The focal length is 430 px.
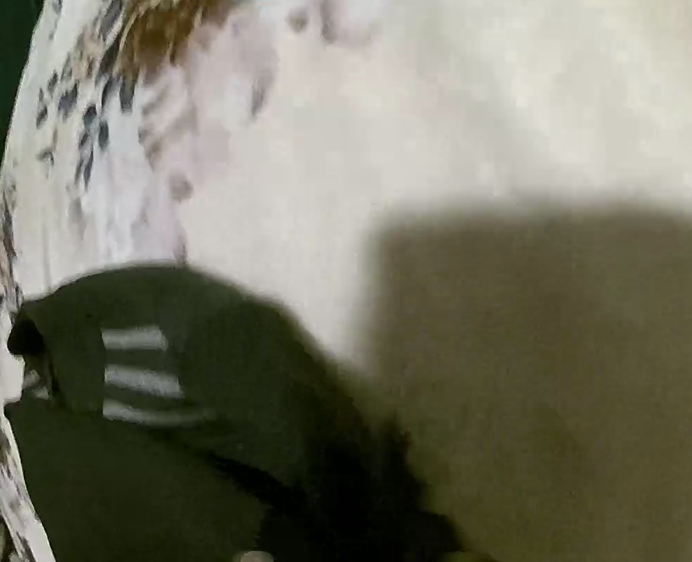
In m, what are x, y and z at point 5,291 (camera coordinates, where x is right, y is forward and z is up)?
(-0.321, 0.315, 0.009)

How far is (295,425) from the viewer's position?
0.348ft

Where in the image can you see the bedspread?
(534, 104)

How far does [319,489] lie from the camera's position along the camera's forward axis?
0.099 metres

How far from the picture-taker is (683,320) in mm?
65

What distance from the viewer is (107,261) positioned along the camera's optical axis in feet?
0.584

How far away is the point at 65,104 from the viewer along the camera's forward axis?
21.6 cm

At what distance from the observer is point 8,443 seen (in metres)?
0.371

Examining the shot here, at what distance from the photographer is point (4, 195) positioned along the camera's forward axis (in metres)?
0.319

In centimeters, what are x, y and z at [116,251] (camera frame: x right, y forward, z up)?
(-10.1, 17.3, 1.7)

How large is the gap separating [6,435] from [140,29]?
1.545ft

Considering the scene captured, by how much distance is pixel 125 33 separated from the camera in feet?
0.580
